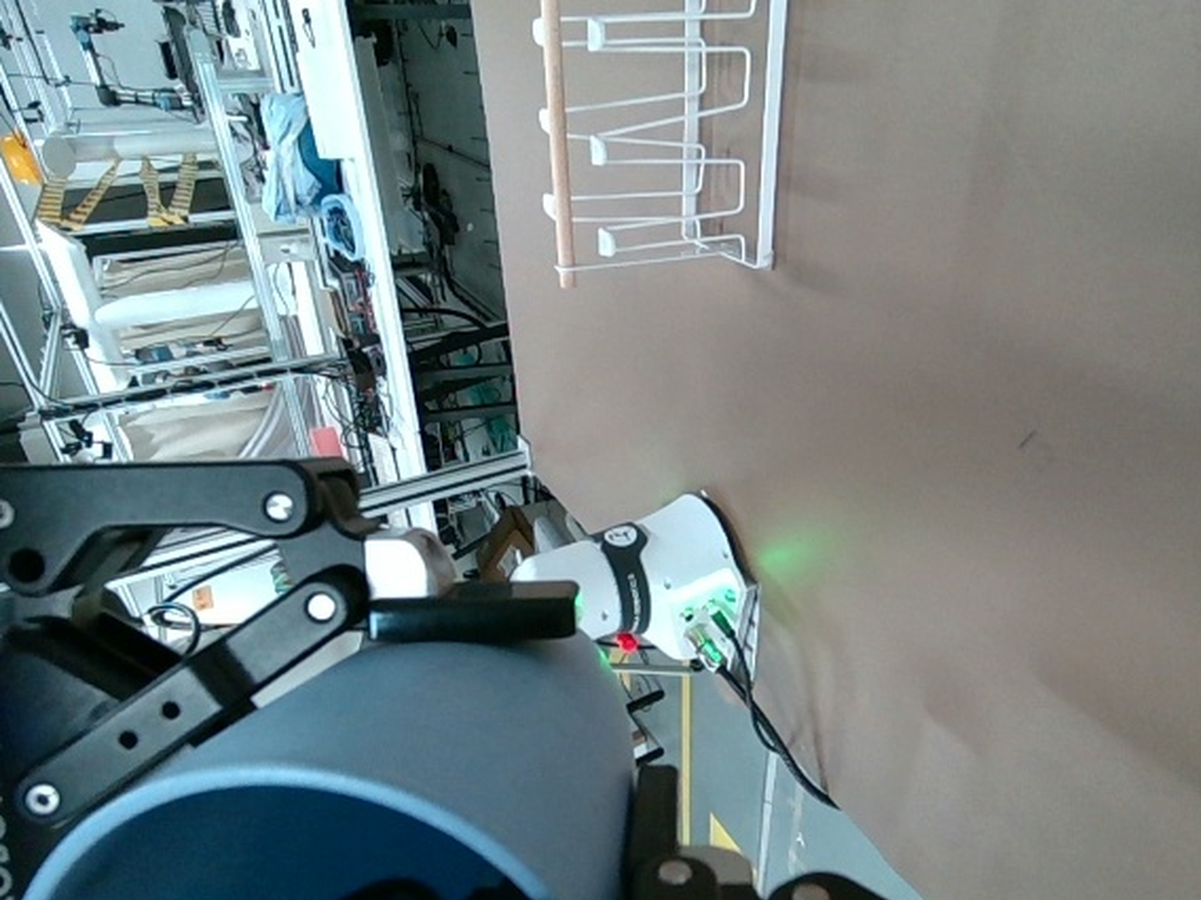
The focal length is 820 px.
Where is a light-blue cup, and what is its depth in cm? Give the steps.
Position in the image: (457, 770)
Endpoints: (76, 826), (624, 823)
Apparent size = sqrt((624 - 76)^2 + (826 - 823)^2) = 548 px
Physical size: about 7.5 cm
Depth = focal length * physical size / apparent size = 820 * 7.5 / 548 = 11.2 cm
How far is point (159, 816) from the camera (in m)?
0.13
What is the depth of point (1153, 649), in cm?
51.7
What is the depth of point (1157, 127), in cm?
43.2
